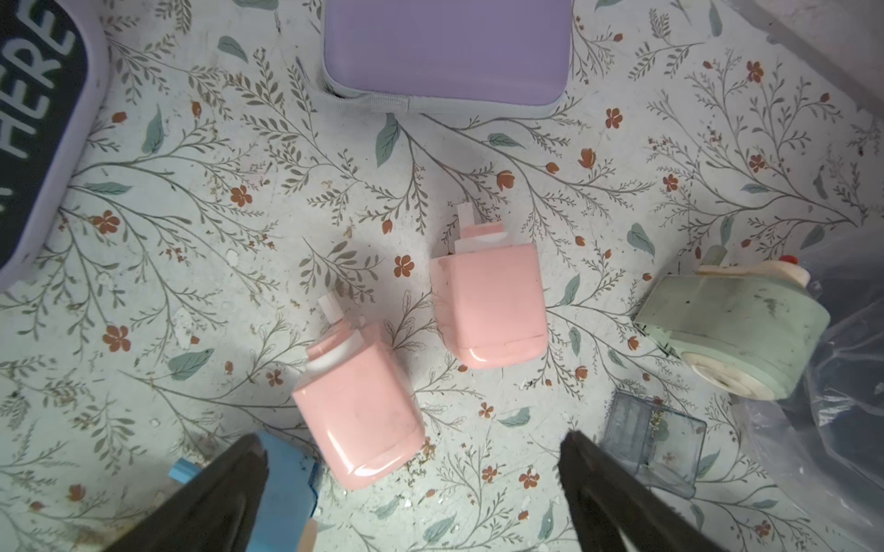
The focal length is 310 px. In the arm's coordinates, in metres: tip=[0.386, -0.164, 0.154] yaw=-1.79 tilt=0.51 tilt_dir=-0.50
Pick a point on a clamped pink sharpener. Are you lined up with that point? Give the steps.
Clamped pink sharpener: at (489, 305)
Where the gripper would land: (400, 375)
Offset right in the image ≈ 0.047 m
Offset up in the image ≈ 0.035 m
Image right, in the arm's axes = (cos(yaw), sin(yaw)) = (cos(-1.79), sin(-1.79)) = (-0.217, -0.976)
Image up, in the arm's axes = (-sin(yaw), cos(yaw)) = (0.976, -0.217)
Move = offset right × image right + offset up × image up = 0.047 × (-0.217, -0.976) + 0.035 × (0.976, -0.217) = (0.024, -0.053) m
Target = tip + move = (0.386, -0.164) + (0.024, -0.053) = (0.410, -0.217) m
Distance to move = √(0.024² + (-0.053)²) = 0.058 m
Lined up (within 0.02 m)? 0.058 ≥ 0.02, so no
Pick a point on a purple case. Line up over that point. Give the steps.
Purple case: at (456, 54)
Where the gripper would land: (400, 375)
Offset right in the image ≈ 0.037 m
Offset up in the image ≈ 0.183 m
Image right, in the arm's axes = (cos(yaw), sin(yaw)) = (cos(-1.79), sin(-1.79)) = (-0.217, -0.976)
Image up, in the arm's axes = (-sin(yaw), cos(yaw)) = (0.976, -0.217)
Move = offset right × image right + offset up × image up = 0.037 × (-0.217, -0.976) + 0.183 × (0.976, -0.217) = (0.171, -0.076) m
Target = tip + move = (0.386, -0.164) + (0.171, -0.076) = (0.557, -0.240) m
Distance to move = √(0.171² + (-0.076)²) = 0.187 m
Lined up before the move (within 0.02 m)? 0.187 ≥ 0.02, so no
